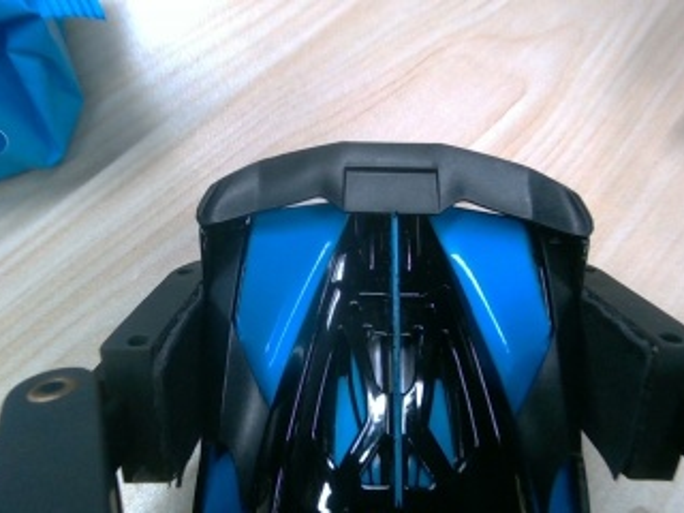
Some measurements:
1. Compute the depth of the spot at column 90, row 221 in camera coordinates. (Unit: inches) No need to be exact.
about 5 in
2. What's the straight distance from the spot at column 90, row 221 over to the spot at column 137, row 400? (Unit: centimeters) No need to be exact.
about 7 cm
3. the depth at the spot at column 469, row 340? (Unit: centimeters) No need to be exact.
about 7 cm
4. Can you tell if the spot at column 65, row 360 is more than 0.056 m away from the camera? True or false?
true
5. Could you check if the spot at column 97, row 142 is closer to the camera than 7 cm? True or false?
false
